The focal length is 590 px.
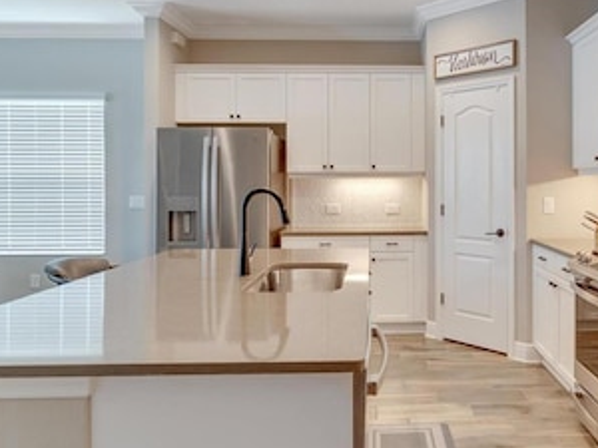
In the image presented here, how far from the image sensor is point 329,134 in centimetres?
520

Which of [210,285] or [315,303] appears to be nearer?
[315,303]

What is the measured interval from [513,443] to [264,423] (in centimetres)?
191

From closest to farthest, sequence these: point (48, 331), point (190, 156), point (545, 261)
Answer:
point (48, 331)
point (545, 261)
point (190, 156)

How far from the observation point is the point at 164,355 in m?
1.32

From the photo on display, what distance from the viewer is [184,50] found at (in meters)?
5.55

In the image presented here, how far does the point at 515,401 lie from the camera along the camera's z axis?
11.0ft

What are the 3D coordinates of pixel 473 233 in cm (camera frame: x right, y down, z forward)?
(134, 8, 440)

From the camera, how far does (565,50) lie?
3.92 meters

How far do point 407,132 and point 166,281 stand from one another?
3245mm

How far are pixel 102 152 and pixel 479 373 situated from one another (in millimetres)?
4075

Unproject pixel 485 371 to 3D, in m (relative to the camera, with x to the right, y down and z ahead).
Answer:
(1.26, 0.99, 3.90)

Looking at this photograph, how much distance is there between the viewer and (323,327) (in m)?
1.50

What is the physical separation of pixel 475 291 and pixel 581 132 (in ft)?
4.71

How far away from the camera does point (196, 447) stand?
4.67 ft

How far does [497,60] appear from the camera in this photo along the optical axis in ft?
13.5

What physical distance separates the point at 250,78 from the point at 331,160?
101 centimetres

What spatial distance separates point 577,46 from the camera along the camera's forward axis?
377 centimetres

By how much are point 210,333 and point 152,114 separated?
12.5ft

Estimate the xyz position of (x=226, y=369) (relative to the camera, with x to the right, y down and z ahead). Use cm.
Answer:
(-14, 29, 125)

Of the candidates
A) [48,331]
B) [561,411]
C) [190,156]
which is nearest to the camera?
[48,331]

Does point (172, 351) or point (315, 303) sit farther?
point (315, 303)

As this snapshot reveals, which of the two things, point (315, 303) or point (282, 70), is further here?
point (282, 70)
